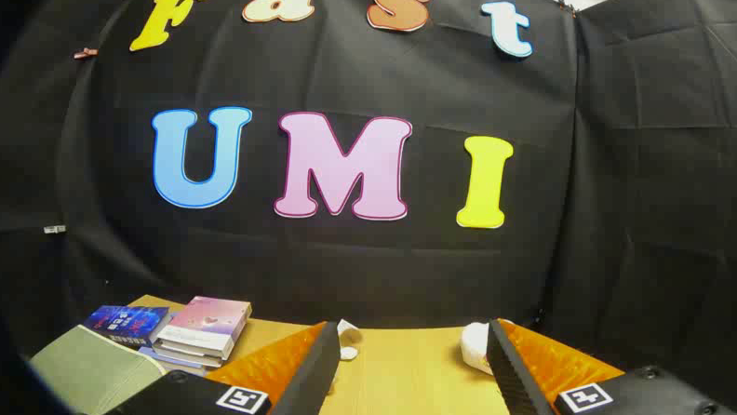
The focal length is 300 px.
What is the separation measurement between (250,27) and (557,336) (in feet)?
5.11

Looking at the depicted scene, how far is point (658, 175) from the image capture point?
0.54 meters

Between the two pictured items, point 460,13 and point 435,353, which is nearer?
point 435,353

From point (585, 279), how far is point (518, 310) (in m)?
0.26

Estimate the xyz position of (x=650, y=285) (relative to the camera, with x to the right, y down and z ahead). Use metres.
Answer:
(0.737, 0.252, 0.528)

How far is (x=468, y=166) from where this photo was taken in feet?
2.75

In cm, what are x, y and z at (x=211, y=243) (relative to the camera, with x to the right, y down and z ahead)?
(-46.4, 11.9, 81.0)

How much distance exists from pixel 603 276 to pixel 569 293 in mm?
160

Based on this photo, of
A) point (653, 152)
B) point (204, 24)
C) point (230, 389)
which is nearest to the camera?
point (230, 389)

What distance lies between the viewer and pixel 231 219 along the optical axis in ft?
2.63

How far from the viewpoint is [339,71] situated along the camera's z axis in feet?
2.56

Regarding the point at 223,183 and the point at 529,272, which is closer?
the point at 223,183

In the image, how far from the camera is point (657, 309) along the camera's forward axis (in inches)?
19.21

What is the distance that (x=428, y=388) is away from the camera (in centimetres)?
49.7

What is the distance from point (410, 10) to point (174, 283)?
1251mm

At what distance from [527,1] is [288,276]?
1.39 meters

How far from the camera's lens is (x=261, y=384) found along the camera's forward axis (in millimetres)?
87

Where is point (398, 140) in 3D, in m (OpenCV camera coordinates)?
(0.079, -0.209, 0.815)

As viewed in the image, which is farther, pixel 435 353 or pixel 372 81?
pixel 372 81

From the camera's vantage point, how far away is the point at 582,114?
0.83 m

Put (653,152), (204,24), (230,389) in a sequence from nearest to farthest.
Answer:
(230,389), (653,152), (204,24)

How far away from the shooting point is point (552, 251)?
0.89 m

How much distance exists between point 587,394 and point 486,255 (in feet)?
2.87
